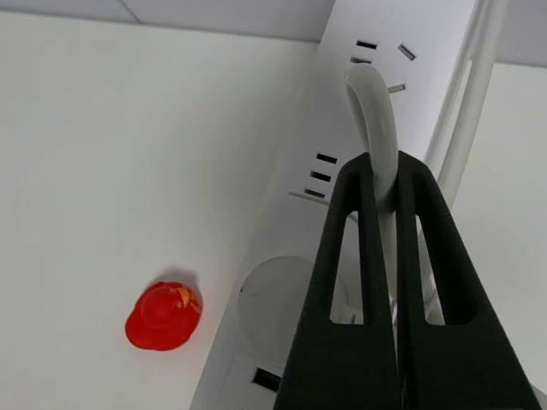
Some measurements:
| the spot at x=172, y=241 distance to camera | 16 inches |
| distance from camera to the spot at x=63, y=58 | 19 inches |
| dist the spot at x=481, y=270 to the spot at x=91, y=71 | 15 inches |
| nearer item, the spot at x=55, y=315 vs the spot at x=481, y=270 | the spot at x=481, y=270 |
